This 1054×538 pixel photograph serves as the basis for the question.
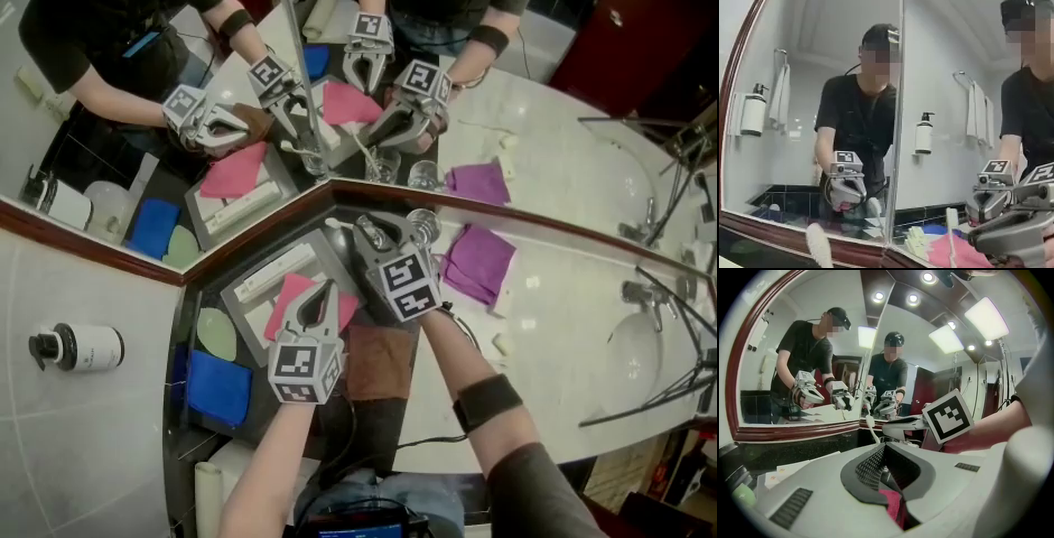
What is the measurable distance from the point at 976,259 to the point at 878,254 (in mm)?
280

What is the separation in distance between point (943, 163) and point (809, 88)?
1385 mm

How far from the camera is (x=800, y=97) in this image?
1505 mm

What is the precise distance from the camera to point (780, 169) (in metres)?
1.268

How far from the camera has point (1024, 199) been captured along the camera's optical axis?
0.748 ft

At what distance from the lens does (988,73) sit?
151.6 cm

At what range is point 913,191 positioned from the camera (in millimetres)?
653

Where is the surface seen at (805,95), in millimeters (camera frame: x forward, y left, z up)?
(1534, 742, 396)

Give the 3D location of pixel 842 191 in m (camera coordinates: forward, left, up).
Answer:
(0.387, 0.109, -0.138)

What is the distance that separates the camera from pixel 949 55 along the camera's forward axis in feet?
3.336

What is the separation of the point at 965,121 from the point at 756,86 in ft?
3.457

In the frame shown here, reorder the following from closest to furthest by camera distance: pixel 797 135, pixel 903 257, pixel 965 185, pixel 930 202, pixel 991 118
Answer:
1. pixel 903 257
2. pixel 930 202
3. pixel 965 185
4. pixel 991 118
5. pixel 797 135

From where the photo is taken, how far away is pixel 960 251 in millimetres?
320

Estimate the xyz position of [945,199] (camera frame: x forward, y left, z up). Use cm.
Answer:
(82.6, -32.6, -33.2)

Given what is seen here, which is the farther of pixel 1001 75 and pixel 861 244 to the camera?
pixel 1001 75

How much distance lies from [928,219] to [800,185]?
1.188 m

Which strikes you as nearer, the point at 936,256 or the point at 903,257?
the point at 903,257

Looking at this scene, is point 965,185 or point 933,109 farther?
point 965,185

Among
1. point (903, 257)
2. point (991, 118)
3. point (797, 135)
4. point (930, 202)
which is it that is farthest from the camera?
point (797, 135)

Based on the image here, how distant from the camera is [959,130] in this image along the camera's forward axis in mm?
973

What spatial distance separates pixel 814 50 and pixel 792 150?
1.004m

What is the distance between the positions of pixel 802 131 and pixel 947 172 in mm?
1270

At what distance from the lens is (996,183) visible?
1.190 ft
